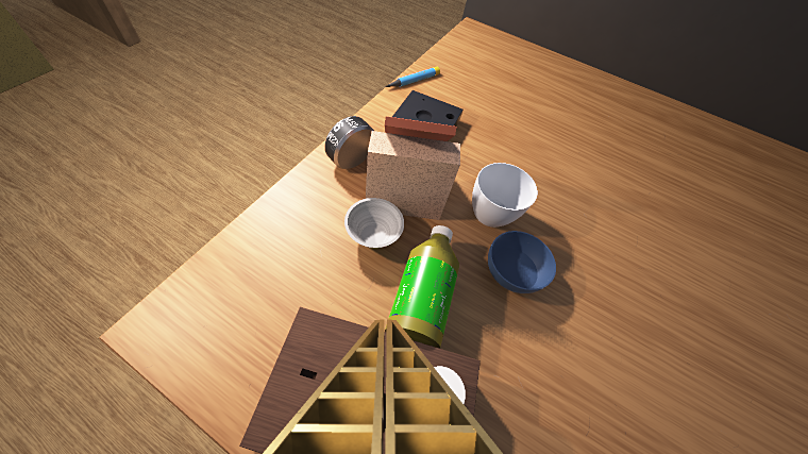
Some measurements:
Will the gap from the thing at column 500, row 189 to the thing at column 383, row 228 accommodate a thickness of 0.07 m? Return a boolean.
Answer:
true
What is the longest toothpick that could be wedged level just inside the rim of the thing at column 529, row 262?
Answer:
0.09 m
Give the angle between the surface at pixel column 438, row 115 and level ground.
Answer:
0 degrees
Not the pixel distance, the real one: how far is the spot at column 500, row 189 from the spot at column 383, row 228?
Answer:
0.21 m
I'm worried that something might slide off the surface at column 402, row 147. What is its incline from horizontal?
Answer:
0 degrees
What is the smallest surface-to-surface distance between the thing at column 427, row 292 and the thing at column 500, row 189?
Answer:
0.06 m
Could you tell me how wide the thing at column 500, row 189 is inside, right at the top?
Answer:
0.09 m
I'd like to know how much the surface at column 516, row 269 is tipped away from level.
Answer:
0 degrees
